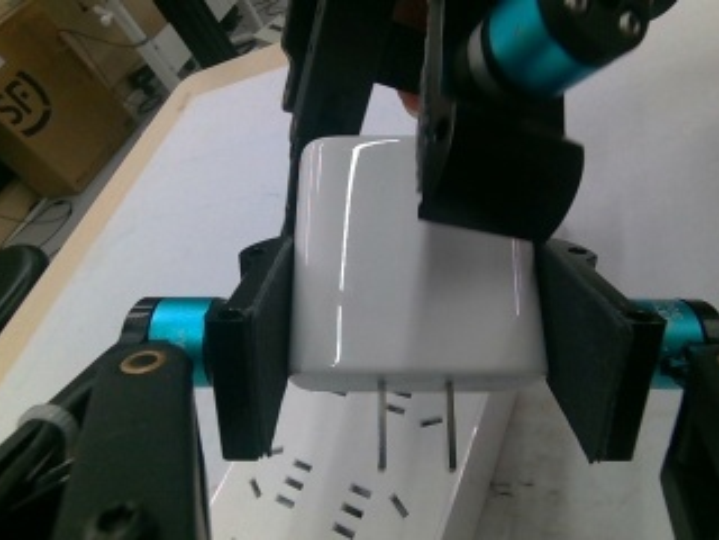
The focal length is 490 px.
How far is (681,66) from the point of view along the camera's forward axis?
0.865ft

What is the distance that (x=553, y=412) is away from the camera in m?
0.18

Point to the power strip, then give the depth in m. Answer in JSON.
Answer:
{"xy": [342, 496], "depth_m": 0.161}

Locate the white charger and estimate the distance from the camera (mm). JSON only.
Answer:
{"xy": [414, 271], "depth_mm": 81}

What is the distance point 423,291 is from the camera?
0.08m

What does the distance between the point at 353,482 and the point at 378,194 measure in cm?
11.3

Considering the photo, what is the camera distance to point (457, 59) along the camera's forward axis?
0.09m

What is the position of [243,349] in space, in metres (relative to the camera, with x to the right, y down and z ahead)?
(-0.015, 0.011, 0.065)

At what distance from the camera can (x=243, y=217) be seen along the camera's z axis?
1.130ft

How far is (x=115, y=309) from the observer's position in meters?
0.34

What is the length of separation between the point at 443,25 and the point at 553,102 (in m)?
0.03

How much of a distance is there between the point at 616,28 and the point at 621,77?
0.25 meters

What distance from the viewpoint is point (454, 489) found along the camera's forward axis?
14.8cm

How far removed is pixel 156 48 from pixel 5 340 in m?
1.94

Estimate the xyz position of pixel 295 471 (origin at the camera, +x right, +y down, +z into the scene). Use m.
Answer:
(-0.023, 0.072, 0.174)

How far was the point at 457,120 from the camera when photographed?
8.6 cm

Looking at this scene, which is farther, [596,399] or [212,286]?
[212,286]

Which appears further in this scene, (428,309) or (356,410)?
(356,410)

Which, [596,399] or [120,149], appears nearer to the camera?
[596,399]
